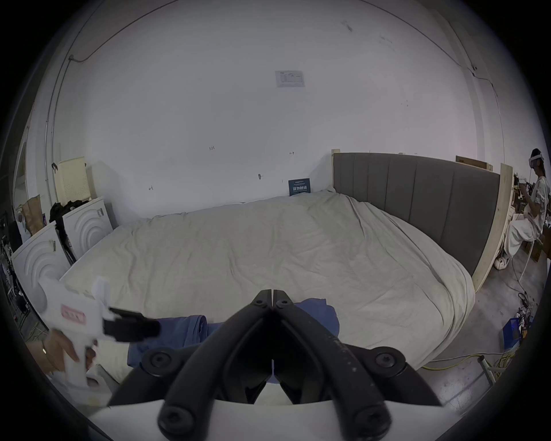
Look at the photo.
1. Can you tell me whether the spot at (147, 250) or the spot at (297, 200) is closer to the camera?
The spot at (147, 250).
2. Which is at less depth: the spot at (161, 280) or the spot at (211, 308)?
The spot at (211, 308).
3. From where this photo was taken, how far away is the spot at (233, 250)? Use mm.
Approximately 589 mm.
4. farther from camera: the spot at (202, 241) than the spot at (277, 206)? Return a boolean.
False
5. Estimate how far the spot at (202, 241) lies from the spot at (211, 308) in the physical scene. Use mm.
Approximately 398 mm.
